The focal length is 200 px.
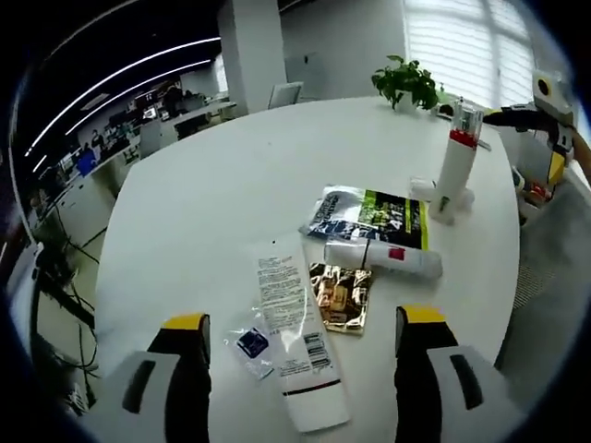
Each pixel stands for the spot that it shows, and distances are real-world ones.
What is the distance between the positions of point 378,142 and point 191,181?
46.7 cm

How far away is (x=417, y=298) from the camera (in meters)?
0.16

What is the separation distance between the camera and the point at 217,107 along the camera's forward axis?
1998mm

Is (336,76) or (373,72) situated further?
(336,76)

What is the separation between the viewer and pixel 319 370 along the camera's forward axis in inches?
3.98

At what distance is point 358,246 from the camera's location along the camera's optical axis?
17.9 cm

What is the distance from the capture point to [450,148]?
16.5 cm

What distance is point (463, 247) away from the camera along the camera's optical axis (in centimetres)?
18.7

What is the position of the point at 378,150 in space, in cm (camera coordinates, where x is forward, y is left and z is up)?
(40.8, -18.2, 16.3)

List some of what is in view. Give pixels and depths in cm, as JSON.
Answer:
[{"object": "tabletop", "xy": [212, 175], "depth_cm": 38.7}, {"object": "red label", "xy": [399, 254], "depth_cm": 16.4}, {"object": "gold foil sachet", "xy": [340, 296], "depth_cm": 16.6}]

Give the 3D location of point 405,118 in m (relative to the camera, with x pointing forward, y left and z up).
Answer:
(0.701, -0.482, 0.465)

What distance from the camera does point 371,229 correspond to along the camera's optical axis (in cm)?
22.6

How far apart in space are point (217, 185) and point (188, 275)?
8.06 inches

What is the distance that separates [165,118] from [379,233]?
4640 mm

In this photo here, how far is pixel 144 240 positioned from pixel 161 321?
16.9 cm

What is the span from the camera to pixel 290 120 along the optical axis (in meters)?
0.69

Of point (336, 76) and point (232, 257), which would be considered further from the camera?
point (336, 76)
